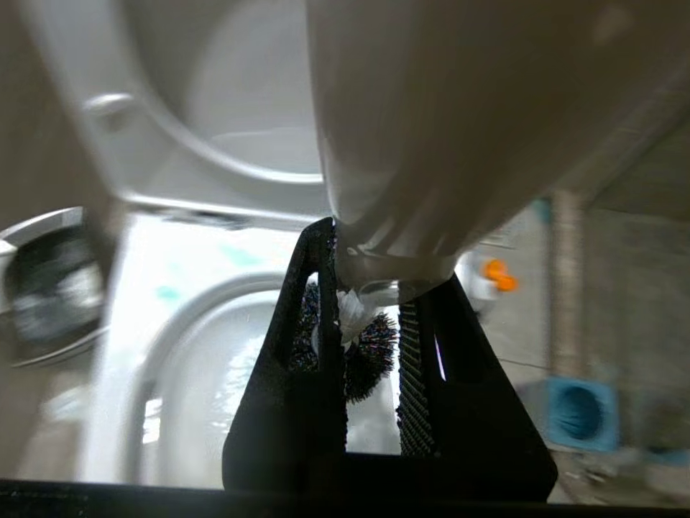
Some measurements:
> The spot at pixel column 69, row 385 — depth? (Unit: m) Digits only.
0.899
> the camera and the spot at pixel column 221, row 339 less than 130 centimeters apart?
yes
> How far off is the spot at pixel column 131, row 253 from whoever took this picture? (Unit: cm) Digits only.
53.5
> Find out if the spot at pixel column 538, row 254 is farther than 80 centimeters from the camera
yes
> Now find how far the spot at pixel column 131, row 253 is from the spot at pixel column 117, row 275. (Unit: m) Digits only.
0.030
